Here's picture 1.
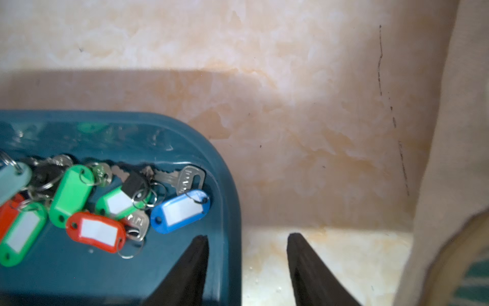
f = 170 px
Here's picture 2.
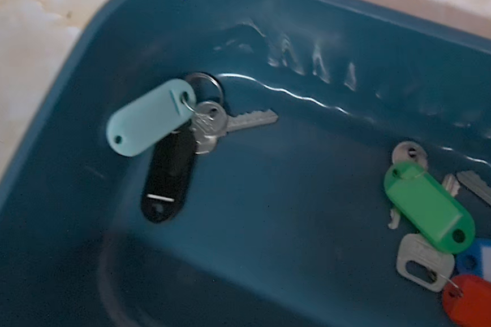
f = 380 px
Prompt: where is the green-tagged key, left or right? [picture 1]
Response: left

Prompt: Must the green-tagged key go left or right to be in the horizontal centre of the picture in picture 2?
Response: left

